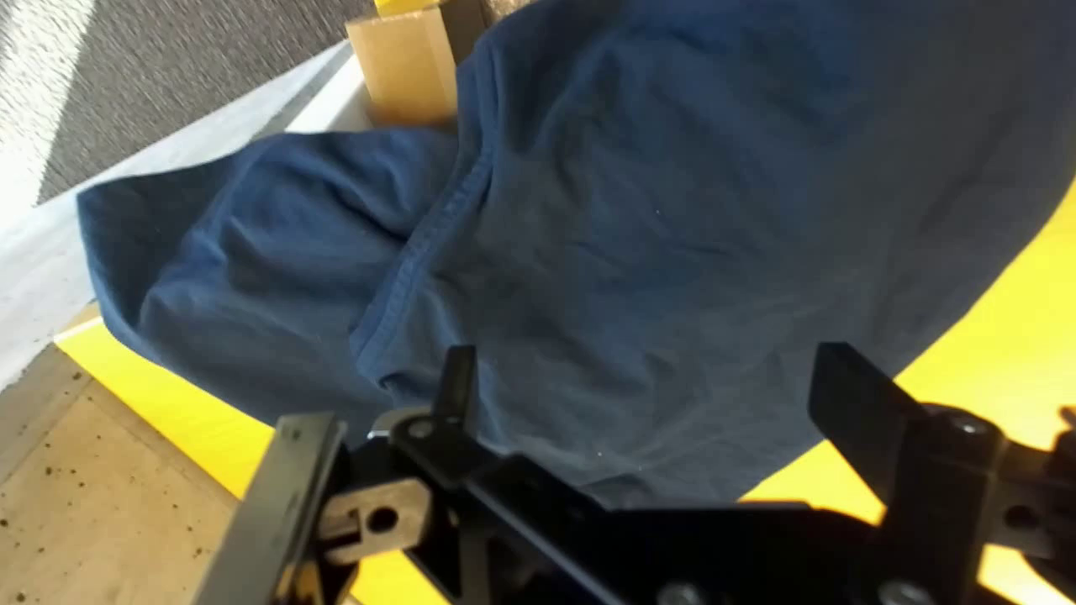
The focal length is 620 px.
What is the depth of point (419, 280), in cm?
24.2
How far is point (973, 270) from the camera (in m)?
0.24
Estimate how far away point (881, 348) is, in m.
0.26
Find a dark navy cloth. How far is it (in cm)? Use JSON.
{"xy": [734, 181], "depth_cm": 22.4}
